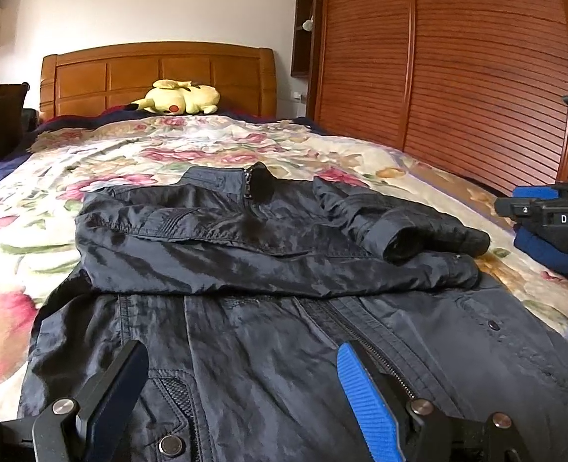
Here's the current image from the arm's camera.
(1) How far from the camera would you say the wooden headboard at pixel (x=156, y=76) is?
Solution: 1440 millimetres
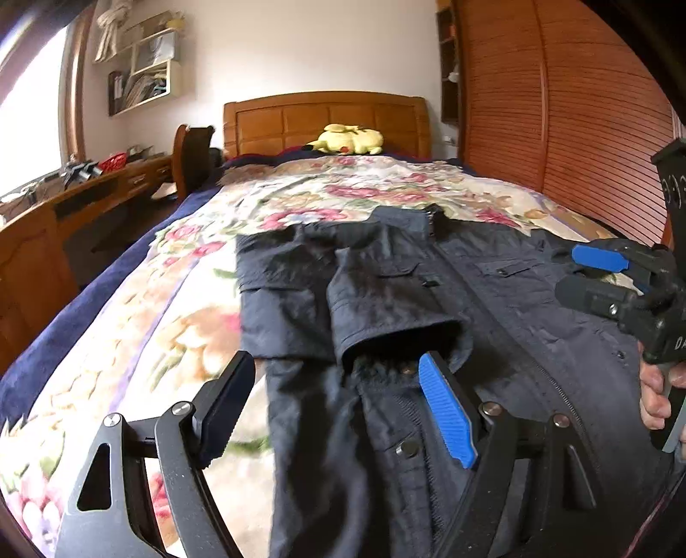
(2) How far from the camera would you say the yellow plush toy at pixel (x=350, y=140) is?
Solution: 1355 millimetres
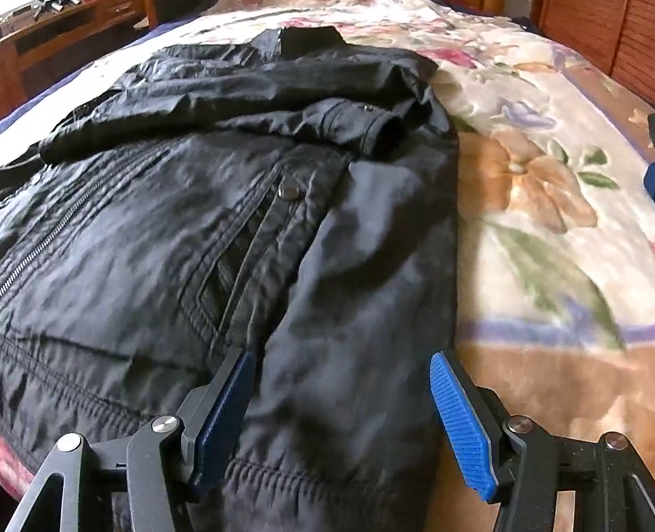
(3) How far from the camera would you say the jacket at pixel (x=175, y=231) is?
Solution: 186 millimetres
